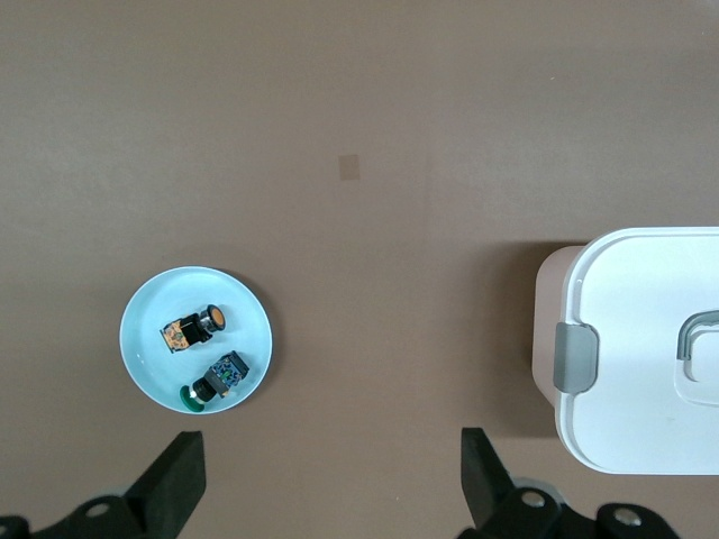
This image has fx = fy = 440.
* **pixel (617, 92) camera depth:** 52.3 centimeters
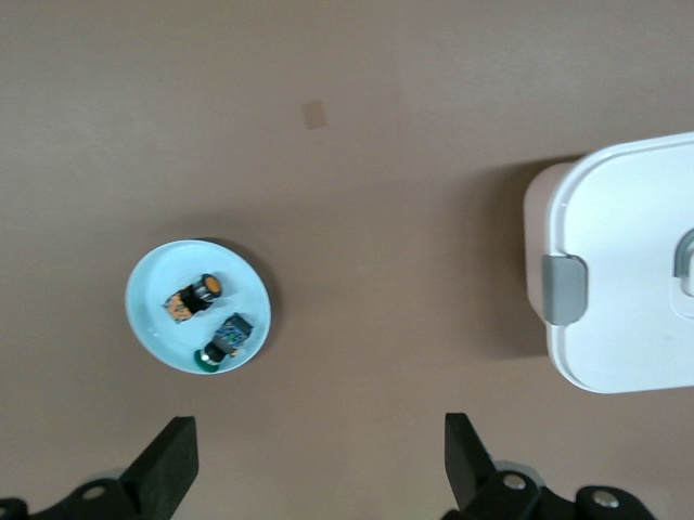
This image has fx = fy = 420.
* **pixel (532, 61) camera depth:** 46.2 centimeters
